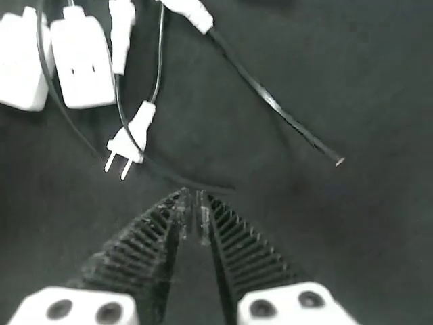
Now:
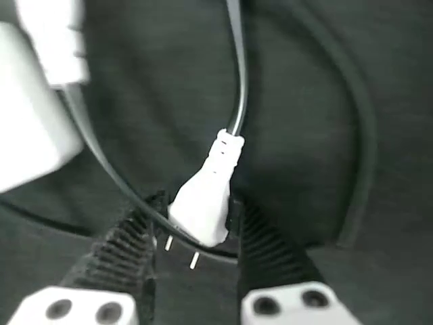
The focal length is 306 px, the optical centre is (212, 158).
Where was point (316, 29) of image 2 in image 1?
[244, 71]
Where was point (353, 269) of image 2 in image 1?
[249, 216]
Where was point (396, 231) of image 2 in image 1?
[274, 192]
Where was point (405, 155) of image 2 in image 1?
[280, 145]
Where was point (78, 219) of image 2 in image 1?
[89, 148]
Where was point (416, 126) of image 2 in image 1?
[285, 130]
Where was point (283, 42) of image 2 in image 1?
[229, 73]
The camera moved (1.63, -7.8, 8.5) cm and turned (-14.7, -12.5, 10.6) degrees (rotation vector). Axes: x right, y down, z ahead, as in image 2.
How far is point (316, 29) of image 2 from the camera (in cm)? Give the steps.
In image 1: (244, 71)
Lens distortion: small
Without the rotation = (244, 71) rotated by (14.7, 12.5, -10.6) degrees = (295, -41)
Parallax in y = -41 − 29 = -70 px
Pixels from centre = -41 − 158 = -199 px
Depth = (focal length × move down − pixels from centre × move ahead) / parallax = (306 × (-7.8) − (-199) × 8.5) / (-70) = (-2386.8 − (-1691.5)) / (-70) = -695.3 / (-70) = 9.9 cm
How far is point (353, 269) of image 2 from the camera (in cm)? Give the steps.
In image 1: (249, 216)
Lens distortion: small
Without the rotation = (249, 216) rotated by (14.7, 12.5, -10.6) degrees = (322, 123)
Parallax in y = 123 − 269 = -146 px
Pixels from centre = 123 − 158 = -35 px
Depth = (focal length × move down − pixels from centre × move ahead) / parallax = (306 × (-7.8) − (-35) × 8.5) / (-146) = (-2386.8 − (-297.5)) / (-146) = -2089.3 / (-146) = 14.3 cm
